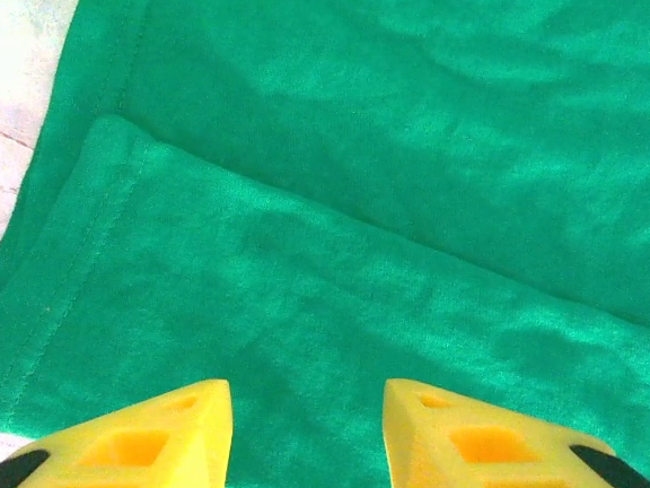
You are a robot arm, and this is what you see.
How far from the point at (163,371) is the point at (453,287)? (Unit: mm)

roughly 98 mm

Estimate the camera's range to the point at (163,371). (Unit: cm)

roughly 13.7 cm

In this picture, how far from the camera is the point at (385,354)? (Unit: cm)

roughly 14.9 cm

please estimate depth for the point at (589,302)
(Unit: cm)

roughly 15.8 cm

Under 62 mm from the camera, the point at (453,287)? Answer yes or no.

no

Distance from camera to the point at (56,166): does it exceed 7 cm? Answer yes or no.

yes

